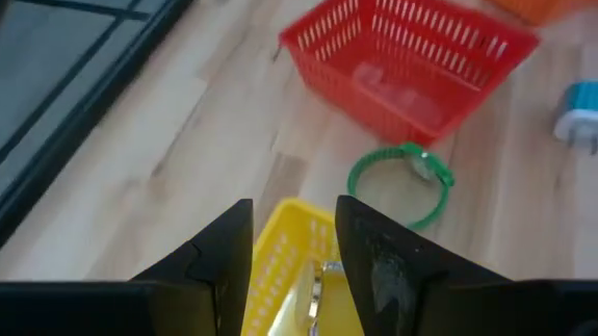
- Tell me the name of whichever is farther from the gripper's fingertips, the yellow basket located at <296, 241> or the red basket located at <405, 56>.
- the red basket
- Along the image's horizontal axis, which side of the jaws does the green watch fall on?
- right
- What vertical direction in the picture is the green watch from the yellow basket located at <296, 241>, up or down?
- up
